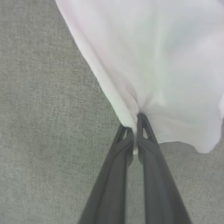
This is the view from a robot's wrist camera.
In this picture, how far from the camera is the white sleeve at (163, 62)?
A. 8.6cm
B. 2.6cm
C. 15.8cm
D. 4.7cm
A. 8.6cm
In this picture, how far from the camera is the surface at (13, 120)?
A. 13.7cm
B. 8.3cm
A. 13.7cm
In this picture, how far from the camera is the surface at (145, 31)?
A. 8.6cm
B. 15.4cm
A. 8.6cm
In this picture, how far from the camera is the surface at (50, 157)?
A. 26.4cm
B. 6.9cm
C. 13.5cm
C. 13.5cm
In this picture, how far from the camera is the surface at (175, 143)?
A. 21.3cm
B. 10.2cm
B. 10.2cm
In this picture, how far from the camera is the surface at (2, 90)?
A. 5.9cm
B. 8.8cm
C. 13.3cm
C. 13.3cm
